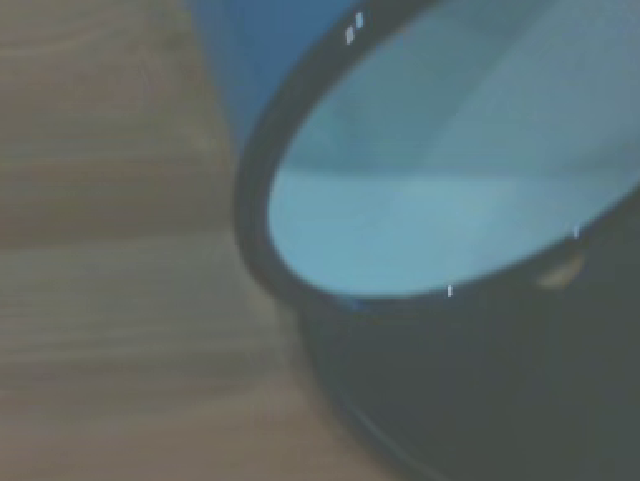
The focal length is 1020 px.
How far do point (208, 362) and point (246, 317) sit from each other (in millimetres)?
19

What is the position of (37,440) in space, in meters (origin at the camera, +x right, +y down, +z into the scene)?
(-0.088, 0.062, 0.310)

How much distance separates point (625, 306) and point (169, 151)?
0.161 metres

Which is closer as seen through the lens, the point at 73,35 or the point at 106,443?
the point at 106,443

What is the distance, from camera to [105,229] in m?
0.347

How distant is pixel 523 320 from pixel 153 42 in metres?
0.174

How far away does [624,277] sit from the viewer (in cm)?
32.7

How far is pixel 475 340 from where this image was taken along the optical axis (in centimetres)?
31.8

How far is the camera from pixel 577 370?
312 mm

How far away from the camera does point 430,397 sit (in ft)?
1.011

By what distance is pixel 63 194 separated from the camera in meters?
0.355

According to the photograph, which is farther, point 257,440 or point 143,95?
point 143,95

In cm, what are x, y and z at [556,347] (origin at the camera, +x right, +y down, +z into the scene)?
(7.1, 3.3, 31.6)

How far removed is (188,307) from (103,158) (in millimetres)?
69

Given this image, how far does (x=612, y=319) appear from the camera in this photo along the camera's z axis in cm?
32.0

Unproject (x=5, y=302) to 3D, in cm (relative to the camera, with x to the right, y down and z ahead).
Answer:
(-10.5, 2.1, 33.4)

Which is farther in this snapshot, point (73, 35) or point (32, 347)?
point (73, 35)

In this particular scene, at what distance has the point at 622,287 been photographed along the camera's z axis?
12.82 inches

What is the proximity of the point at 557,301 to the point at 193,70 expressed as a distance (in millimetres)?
156

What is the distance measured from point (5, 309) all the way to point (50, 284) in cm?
1.7

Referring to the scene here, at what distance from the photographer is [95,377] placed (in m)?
0.320
